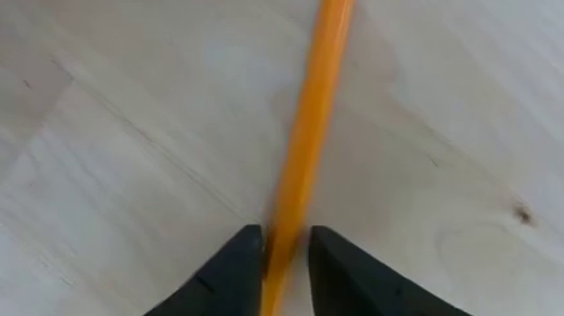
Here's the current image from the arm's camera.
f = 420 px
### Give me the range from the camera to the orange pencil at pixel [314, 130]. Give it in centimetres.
10.5cm, roughly.

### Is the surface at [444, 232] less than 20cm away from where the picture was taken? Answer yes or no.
Yes.

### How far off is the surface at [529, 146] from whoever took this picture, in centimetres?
Looks like 10.5cm.

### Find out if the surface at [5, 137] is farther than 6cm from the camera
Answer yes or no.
Yes.

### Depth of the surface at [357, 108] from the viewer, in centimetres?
Roughly 10.5cm.

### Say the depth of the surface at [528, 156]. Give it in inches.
About 4.1in from the camera.

